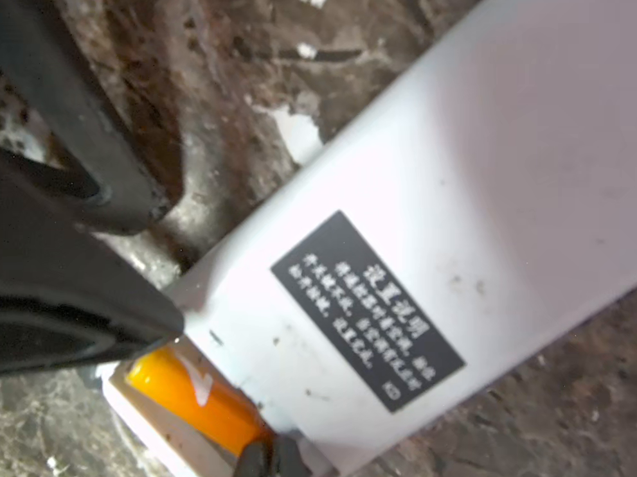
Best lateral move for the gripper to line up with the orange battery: left.
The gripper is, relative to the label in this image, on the left.
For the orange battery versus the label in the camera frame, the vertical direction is down.
